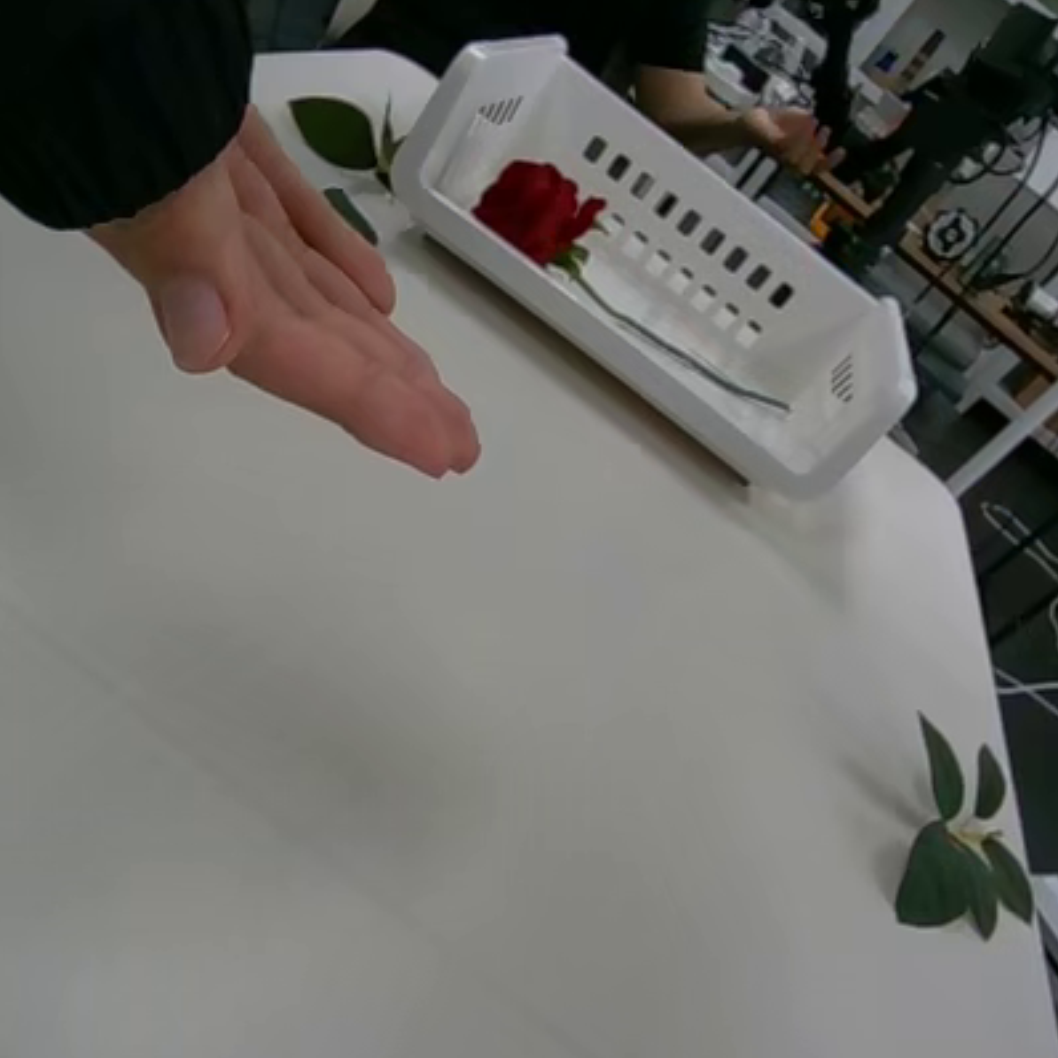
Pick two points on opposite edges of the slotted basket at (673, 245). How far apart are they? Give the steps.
Physical span: about 36.1 cm
Opposite edges: (437, 92), (878, 439)
Apparent span = sqrt((878 - 437)^2 + (439 - 92)^2) = 561 px
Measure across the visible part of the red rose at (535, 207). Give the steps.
Physical span: about 7.0 cm
Opposite edges: (498, 179), (579, 239)
Apparent span = sqrt((579 - 498)^2 + (239 - 179)^2) = 101 px
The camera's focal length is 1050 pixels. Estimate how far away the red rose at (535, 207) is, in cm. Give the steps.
Depth = focal length * physical span / apparent span = 1050 * 7.0 / 101 = 72.8 cm
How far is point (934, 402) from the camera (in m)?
4.514
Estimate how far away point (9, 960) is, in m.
0.254
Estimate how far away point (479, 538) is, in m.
0.501
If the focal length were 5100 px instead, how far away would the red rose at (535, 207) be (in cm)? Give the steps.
Depth = focal length * physical span / apparent span = 5100 * 7.0 / 101 = 353.5 cm
